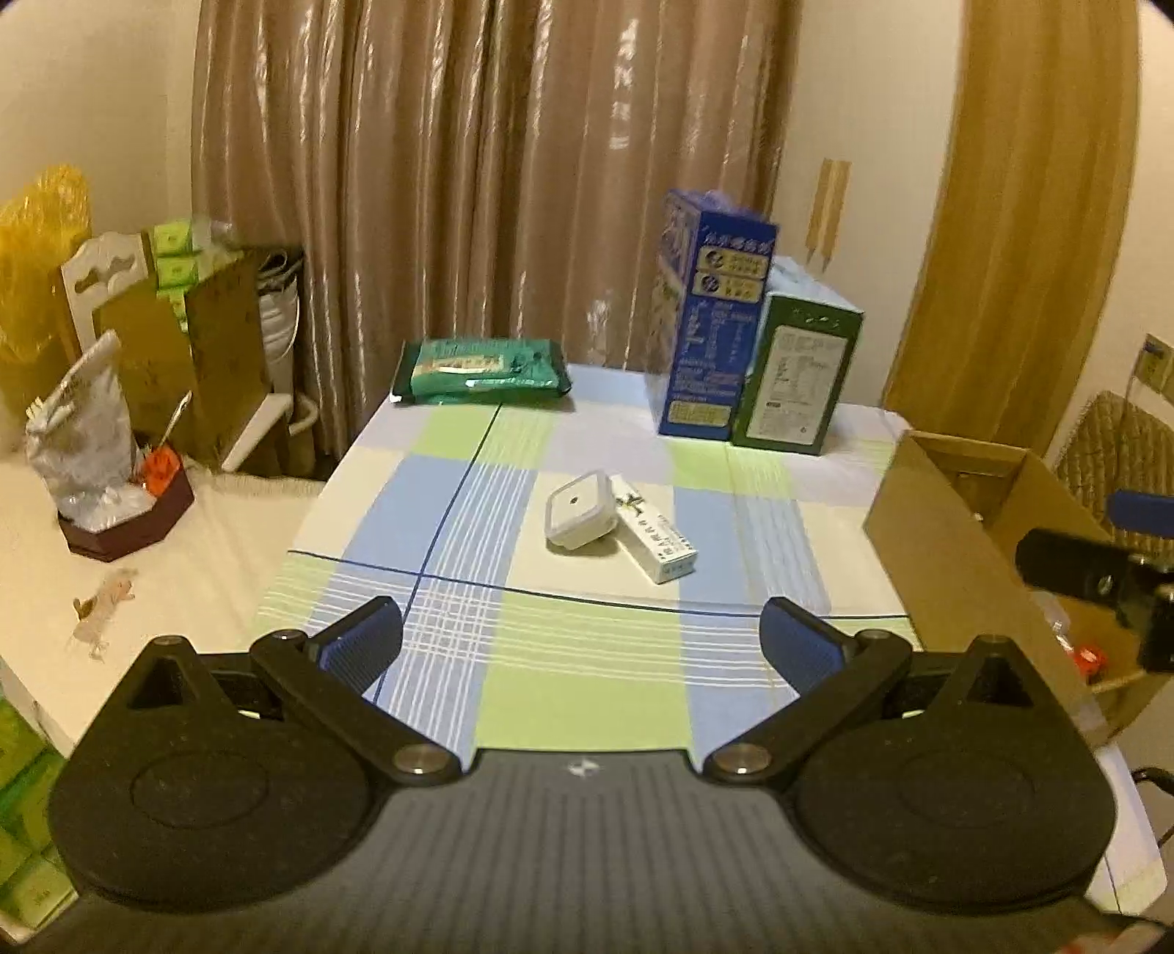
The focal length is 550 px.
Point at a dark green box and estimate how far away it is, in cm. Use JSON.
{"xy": [808, 332], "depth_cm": 56.3}
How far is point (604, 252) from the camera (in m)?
1.427
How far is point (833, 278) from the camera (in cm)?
97.9
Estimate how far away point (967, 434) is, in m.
0.825
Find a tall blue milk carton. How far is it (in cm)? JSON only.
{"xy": [715, 246], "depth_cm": 52.2}
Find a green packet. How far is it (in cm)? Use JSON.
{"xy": [442, 369], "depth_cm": 64.5}
